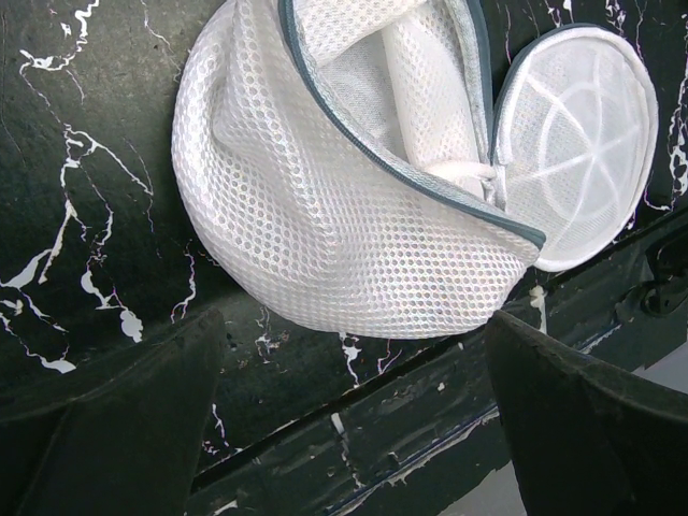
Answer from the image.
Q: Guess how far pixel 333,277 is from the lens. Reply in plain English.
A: Close to 191 mm.
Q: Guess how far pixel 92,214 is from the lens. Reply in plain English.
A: Close to 201 mm.
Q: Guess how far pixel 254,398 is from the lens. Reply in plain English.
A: Close to 249 mm.
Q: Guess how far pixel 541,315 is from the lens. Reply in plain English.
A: Close to 336 mm.
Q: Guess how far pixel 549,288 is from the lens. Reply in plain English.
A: Close to 334 mm.
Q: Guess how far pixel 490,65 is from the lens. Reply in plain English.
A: Close to 272 mm.
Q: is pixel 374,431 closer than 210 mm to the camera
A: No.
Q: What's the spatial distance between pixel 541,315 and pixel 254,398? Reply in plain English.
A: I'd say 215 mm.
